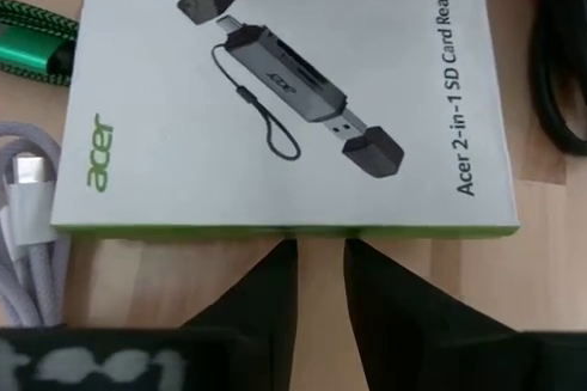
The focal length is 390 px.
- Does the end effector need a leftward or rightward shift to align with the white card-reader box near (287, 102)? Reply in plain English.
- In the photo, the white card-reader box near (287, 102) is found to the left of the gripper.
